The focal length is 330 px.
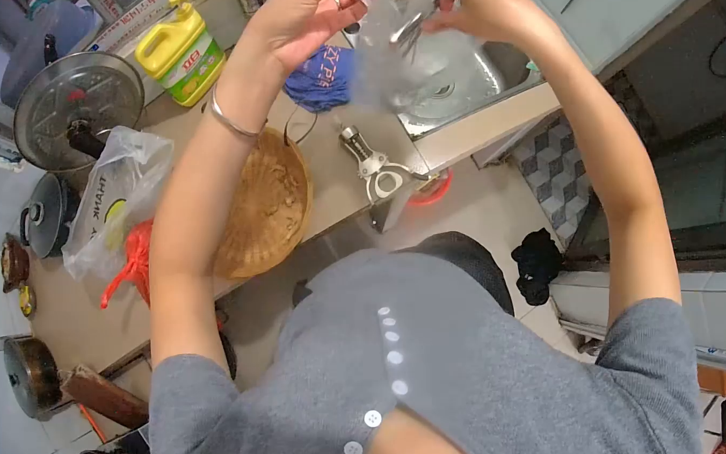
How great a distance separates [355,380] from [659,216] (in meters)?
0.31

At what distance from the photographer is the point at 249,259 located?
0.58 metres

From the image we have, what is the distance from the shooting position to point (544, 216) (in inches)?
53.58

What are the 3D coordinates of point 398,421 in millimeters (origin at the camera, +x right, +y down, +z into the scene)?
(19, 129, 192)

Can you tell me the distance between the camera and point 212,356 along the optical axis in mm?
258

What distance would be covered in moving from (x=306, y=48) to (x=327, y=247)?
119.7 cm

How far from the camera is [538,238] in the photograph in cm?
136.4

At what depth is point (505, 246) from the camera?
135.8 cm

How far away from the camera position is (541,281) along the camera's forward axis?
1323mm

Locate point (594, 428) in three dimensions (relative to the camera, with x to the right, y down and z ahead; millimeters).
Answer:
(137, 129, 139)

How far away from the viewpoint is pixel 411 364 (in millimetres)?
213

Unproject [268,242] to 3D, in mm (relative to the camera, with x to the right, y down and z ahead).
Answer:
(-175, 28, 588)

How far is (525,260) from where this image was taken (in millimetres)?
1346

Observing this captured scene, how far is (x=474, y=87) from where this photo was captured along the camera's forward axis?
81.4 cm
